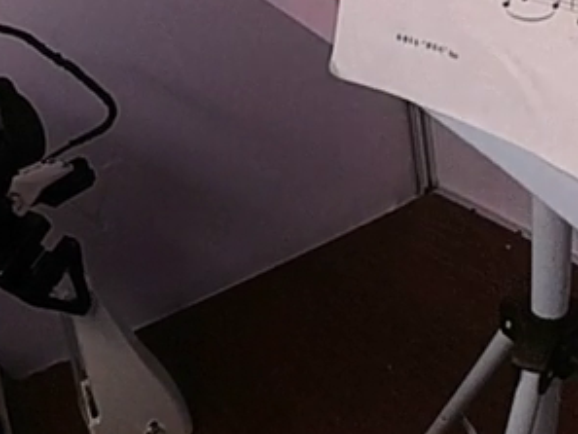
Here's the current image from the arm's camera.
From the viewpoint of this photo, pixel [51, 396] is 77 centimeters away.
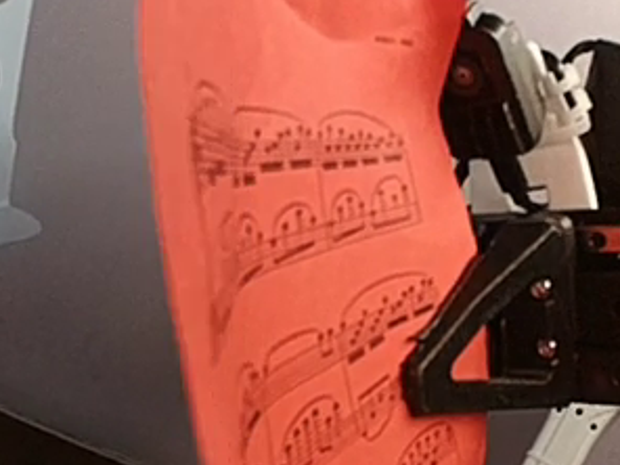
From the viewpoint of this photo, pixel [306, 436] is 15 centimeters away.
